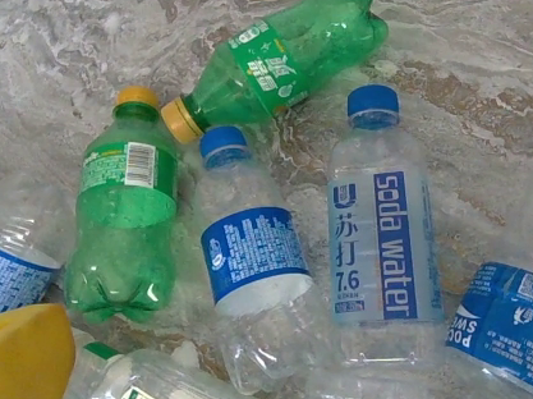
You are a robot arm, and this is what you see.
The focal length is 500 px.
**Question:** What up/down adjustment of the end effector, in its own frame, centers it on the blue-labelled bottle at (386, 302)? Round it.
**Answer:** down by 10 centimeters

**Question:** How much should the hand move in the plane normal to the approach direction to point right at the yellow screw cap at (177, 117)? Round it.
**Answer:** left by 9 centimeters and down by 6 centimeters

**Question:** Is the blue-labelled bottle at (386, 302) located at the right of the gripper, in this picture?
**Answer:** yes

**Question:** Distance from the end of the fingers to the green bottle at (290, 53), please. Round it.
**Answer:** 24 centimeters

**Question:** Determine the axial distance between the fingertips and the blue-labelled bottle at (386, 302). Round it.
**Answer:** 11 centimeters

